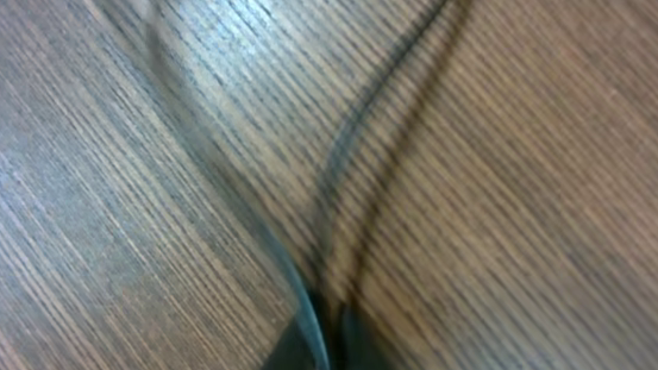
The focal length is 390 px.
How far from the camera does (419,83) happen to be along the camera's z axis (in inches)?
3.89

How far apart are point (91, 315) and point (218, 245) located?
0.139 feet

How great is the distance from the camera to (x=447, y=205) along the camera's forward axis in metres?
0.098

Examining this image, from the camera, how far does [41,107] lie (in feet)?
0.360

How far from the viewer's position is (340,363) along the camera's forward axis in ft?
0.324

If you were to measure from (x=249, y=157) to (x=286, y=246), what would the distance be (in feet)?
0.084

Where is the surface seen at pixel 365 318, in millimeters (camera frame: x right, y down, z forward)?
(9, 34, 99)

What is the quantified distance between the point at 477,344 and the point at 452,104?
61 mm

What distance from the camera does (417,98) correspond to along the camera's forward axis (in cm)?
9.9

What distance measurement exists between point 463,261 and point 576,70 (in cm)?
5.5

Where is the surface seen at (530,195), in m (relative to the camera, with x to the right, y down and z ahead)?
(0.050, 0.003, 0.096)

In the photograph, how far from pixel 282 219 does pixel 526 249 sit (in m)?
0.062

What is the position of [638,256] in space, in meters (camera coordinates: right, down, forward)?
(0.075, 0.017, 0.093)

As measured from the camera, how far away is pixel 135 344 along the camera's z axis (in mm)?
105

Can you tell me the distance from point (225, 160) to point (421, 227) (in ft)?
0.179

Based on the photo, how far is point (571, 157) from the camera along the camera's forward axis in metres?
0.095

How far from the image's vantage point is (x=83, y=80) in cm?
10.8

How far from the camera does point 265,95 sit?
103mm
